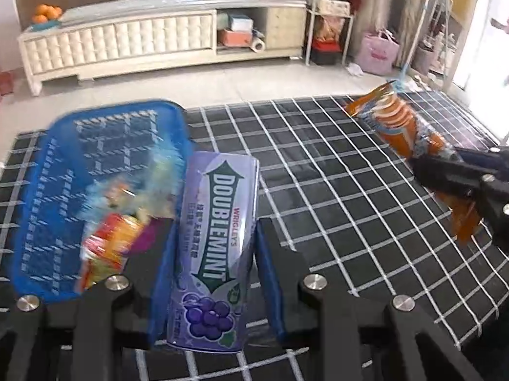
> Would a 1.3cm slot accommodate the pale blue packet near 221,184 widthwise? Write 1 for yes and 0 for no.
0
